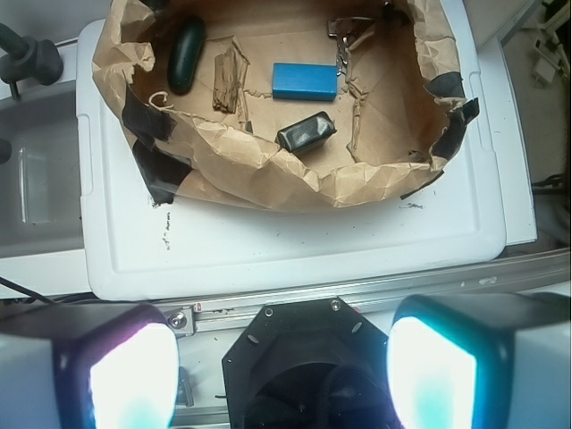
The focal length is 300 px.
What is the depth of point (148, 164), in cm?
23.8
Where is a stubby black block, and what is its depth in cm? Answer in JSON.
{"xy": [307, 132], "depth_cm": 25.3}
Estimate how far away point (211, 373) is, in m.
0.28
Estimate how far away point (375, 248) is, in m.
0.28
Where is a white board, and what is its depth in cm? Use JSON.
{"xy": [286, 250], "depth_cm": 28.5}
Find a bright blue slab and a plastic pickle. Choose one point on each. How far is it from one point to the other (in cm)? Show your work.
Bright blue slab: at (305, 80), depth ≈ 27.9 cm
Plastic pickle: at (186, 54), depth ≈ 27.6 cm
Offset across the image ≈ 11.7 cm
Depth offset = 27.9 - 27.6 = 0.3 cm
Distance = √(offset across the image² + depth offset²) = √(11.7² + 0.3²) = 11.7 cm
